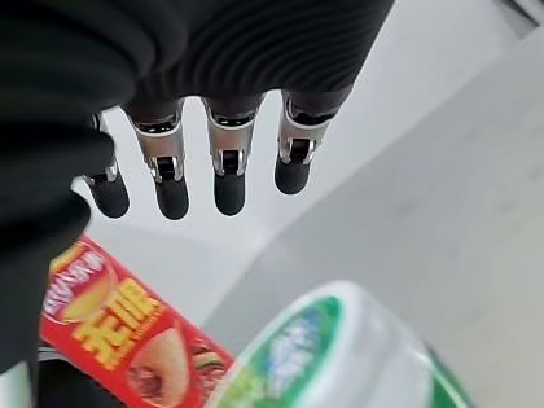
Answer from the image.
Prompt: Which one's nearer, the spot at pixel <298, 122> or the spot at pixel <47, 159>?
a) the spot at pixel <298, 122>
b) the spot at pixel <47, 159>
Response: b

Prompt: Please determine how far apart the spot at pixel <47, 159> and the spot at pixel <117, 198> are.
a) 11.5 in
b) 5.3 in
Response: b

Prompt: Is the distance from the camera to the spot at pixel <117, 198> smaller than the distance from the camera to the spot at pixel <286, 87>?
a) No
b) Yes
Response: a

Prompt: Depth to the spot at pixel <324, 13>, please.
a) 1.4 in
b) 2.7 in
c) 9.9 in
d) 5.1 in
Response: b

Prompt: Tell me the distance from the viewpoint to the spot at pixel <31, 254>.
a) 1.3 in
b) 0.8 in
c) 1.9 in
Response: c

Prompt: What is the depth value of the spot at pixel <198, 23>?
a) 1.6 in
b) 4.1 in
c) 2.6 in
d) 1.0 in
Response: c

